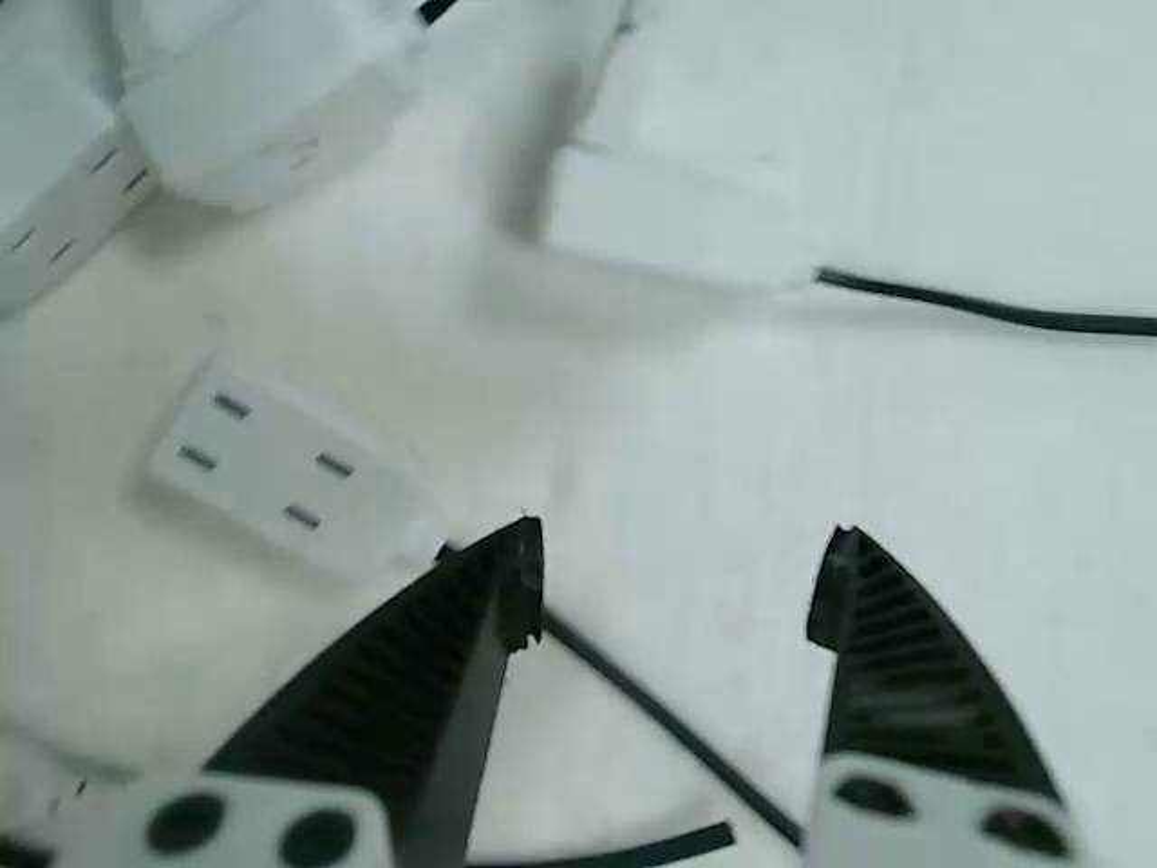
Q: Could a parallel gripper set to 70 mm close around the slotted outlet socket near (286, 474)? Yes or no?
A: yes
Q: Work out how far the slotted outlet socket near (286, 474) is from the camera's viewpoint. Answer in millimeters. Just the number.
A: 174
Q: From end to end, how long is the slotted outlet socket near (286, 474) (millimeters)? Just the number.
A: 61
